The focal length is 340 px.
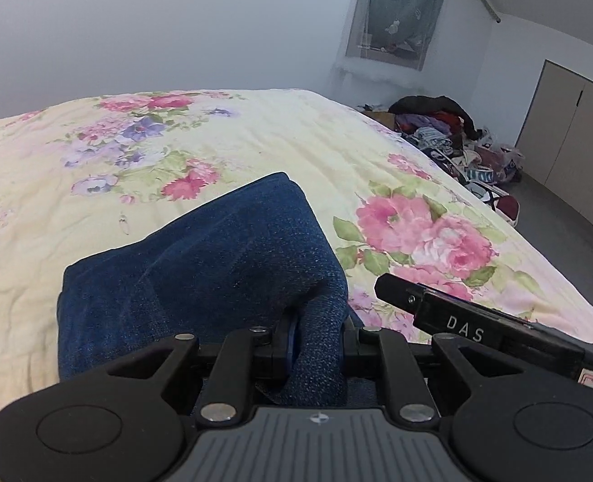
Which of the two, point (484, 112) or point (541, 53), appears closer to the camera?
point (541, 53)

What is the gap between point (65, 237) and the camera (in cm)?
37.1

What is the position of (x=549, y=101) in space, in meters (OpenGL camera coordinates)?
(2.084, 1.154, -2.046)

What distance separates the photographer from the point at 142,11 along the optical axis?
135.4cm

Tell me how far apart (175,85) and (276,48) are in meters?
0.666

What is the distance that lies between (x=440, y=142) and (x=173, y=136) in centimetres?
200.1

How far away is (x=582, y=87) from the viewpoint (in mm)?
1723

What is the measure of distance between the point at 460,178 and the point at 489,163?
0.464 metres

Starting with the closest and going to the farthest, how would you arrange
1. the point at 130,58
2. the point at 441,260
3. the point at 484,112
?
the point at 441,260 → the point at 130,58 → the point at 484,112

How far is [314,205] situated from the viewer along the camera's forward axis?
495 millimetres

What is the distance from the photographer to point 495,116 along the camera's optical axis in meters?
2.558

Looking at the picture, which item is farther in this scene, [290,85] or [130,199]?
[290,85]

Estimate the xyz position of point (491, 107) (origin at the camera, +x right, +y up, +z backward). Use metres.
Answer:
(1.791, 1.239, -2.575)

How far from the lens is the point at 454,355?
8.0 cm

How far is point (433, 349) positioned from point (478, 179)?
2.260m

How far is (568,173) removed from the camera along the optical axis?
2019 mm

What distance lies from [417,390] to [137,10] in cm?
198.7

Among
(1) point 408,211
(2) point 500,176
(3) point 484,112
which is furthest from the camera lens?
(3) point 484,112

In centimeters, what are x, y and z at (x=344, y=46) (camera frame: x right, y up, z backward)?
(31.7, 135.6, -206.4)

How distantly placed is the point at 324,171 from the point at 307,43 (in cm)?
177.0

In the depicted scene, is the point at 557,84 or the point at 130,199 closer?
the point at 130,199

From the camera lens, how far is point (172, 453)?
0.160ft

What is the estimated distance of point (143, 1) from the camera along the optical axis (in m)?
1.321
